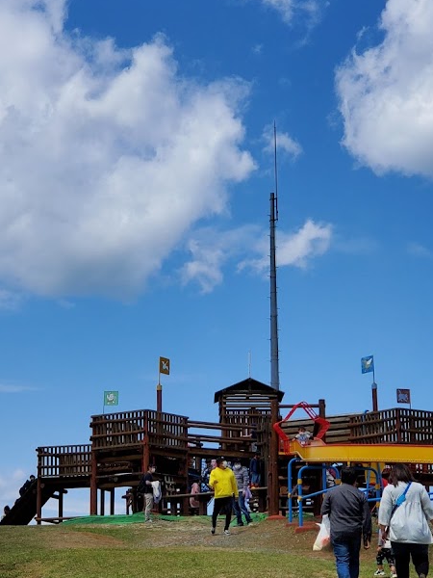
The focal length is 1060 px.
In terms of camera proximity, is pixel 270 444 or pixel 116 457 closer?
pixel 270 444

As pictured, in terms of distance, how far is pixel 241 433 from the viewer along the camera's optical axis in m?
43.7

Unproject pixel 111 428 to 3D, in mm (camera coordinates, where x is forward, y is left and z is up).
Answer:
(42251, 4206, -5569)

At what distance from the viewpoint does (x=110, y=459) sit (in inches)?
1668

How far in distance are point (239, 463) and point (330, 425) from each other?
4.06 metres

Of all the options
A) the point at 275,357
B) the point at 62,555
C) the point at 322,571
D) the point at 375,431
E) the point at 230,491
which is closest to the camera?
the point at 322,571

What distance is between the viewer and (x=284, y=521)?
88.6ft

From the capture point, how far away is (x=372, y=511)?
2609 centimetres

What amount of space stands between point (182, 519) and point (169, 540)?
22.0ft

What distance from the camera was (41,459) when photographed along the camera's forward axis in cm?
4382

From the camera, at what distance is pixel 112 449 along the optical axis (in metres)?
42.1

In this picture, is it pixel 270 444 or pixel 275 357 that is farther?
pixel 275 357

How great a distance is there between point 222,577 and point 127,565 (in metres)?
2.87

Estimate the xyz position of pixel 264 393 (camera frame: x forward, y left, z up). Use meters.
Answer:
(48.00, -2.16, -4.76)

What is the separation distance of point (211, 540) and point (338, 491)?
11.7 metres

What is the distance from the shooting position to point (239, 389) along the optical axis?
47.5 metres

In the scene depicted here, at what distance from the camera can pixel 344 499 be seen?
553 inches

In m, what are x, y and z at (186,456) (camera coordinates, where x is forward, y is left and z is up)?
(41.82, 1.20, -6.63)

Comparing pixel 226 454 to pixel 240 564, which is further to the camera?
pixel 226 454

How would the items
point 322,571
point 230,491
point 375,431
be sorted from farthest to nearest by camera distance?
point 375,431
point 230,491
point 322,571

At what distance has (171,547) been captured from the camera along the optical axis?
23.2 metres

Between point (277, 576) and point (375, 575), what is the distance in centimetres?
162

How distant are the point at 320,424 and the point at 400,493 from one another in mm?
16987
